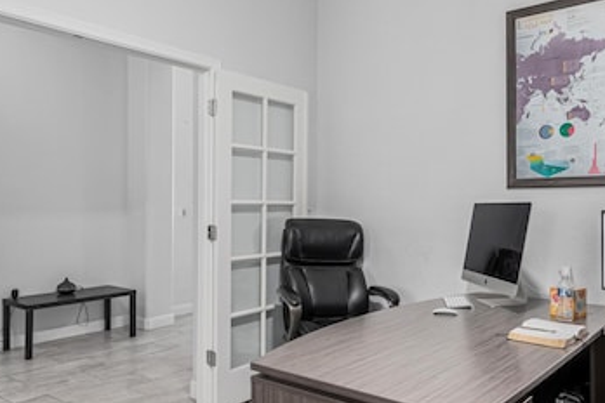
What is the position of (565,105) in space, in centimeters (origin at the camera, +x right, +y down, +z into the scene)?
(139, -51, 284)

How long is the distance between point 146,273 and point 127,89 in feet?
6.03

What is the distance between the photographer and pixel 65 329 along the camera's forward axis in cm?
488

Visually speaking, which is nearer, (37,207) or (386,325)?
(386,325)

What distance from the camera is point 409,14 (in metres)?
3.47

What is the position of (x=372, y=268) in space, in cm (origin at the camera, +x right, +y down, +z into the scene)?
(47, 45, 364)

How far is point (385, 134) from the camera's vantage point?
3581 mm

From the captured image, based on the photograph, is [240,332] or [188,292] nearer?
[240,332]

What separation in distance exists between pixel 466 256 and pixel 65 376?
2.85m

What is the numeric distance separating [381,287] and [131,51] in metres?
2.05

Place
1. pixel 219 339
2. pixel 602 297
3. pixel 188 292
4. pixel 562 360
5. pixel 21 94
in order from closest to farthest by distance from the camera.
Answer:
pixel 562 360, pixel 602 297, pixel 219 339, pixel 21 94, pixel 188 292

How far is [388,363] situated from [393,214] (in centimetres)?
198

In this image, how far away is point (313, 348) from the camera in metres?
1.80

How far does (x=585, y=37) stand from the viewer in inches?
110

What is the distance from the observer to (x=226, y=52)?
330 cm

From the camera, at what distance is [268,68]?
3.58 metres

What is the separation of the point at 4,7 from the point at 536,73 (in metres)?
2.60

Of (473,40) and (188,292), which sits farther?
(188,292)

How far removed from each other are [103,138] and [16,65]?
982mm

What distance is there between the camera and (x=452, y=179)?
3263 mm

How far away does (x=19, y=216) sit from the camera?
463 cm

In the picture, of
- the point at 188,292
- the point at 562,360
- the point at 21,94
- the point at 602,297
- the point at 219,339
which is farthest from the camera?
the point at 188,292

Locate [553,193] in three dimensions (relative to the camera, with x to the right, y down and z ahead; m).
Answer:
(1.34, -0.04, 2.89)
